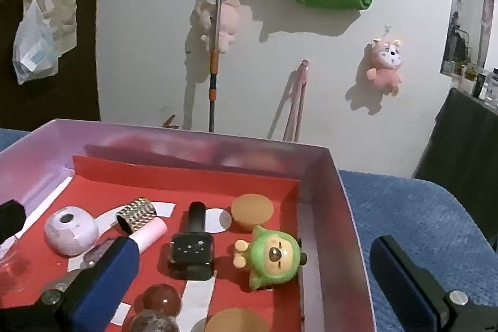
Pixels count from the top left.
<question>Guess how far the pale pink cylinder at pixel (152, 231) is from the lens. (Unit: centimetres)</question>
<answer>Maybe 21.5cm.</answer>
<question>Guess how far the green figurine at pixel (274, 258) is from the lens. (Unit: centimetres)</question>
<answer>Maybe 17.9cm.</answer>
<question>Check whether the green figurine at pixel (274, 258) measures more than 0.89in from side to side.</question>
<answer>Yes.</answer>
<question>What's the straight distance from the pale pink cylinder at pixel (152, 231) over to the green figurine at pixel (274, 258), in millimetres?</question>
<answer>My estimate is 104mm.</answer>
